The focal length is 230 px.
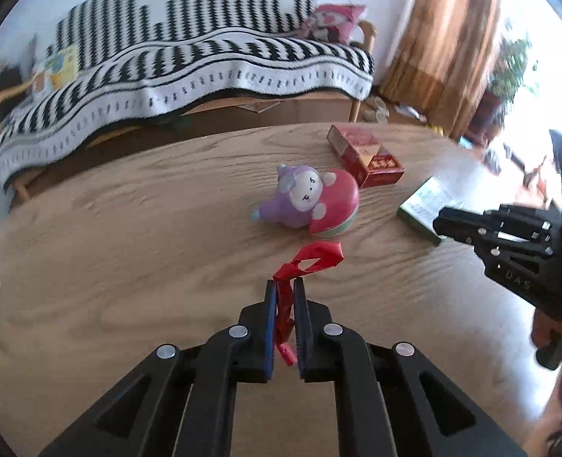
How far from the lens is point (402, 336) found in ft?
0.460

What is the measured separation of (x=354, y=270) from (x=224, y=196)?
13.0cm

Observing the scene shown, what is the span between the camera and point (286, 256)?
174mm

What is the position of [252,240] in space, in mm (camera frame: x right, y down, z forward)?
(-22, 10, 180)

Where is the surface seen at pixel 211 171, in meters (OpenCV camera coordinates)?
(-0.071, -0.058, 0.224)

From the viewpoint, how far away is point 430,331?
142mm

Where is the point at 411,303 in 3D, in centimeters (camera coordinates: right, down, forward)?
(10.4, 6.0, 15.6)

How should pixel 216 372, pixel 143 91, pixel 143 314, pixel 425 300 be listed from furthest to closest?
pixel 143 91 → pixel 425 300 → pixel 143 314 → pixel 216 372

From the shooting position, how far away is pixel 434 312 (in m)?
0.152

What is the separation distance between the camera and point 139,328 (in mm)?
127

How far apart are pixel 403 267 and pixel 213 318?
0.155 meters

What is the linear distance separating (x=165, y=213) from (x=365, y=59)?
3.294ft

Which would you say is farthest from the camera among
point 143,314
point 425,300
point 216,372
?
point 425,300

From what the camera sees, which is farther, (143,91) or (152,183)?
(143,91)

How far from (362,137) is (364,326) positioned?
21.0 cm

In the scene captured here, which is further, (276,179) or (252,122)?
(252,122)

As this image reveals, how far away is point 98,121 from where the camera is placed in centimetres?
49.5

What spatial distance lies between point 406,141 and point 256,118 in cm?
105.4

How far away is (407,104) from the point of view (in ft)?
5.305

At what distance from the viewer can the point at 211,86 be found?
0.604 metres

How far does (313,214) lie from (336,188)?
0.027m

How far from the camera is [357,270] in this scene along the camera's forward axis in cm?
17.2

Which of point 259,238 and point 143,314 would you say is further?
point 259,238
